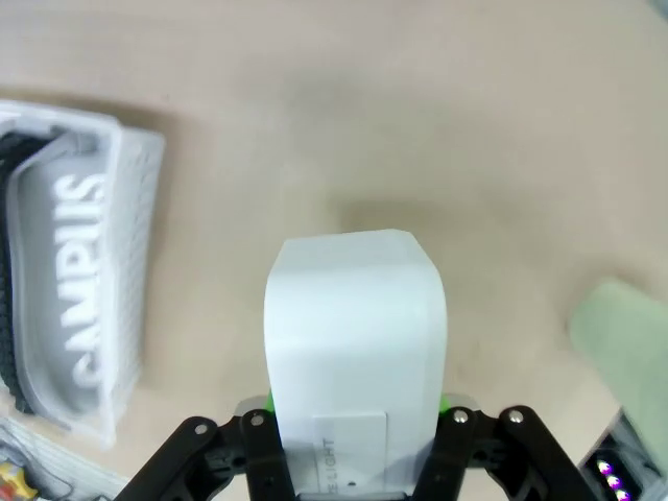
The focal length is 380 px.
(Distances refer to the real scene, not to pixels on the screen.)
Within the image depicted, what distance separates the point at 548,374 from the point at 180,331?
29.4cm

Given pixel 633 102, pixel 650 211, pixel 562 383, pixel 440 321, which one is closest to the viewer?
pixel 440 321

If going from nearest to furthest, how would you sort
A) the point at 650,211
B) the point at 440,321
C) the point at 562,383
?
1. the point at 440,321
2. the point at 650,211
3. the point at 562,383

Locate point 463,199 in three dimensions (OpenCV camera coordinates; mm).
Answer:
(80, -37, 223)

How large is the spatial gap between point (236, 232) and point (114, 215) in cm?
8.3

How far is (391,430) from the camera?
0.094 m

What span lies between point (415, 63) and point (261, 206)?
12.6 cm

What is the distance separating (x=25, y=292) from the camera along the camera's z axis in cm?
16.1

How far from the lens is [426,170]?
0.712 feet

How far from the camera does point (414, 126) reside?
209 millimetres

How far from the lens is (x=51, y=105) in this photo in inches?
7.77

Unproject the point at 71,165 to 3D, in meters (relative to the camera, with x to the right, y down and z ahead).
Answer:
(-0.143, -0.051, 0.165)

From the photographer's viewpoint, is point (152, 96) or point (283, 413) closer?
point (283, 413)

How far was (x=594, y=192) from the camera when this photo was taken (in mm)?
220

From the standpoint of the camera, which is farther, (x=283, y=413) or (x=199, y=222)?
(x=199, y=222)

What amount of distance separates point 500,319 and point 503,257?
0.048 meters

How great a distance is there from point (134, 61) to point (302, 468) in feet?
0.783

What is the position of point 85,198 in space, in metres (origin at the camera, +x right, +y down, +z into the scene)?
(-0.147, -0.035, 0.186)

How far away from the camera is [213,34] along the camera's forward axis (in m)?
0.189

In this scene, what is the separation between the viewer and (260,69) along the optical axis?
0.645 ft

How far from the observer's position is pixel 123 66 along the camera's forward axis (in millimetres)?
192

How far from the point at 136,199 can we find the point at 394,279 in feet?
0.530

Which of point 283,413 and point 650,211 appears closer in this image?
point 283,413
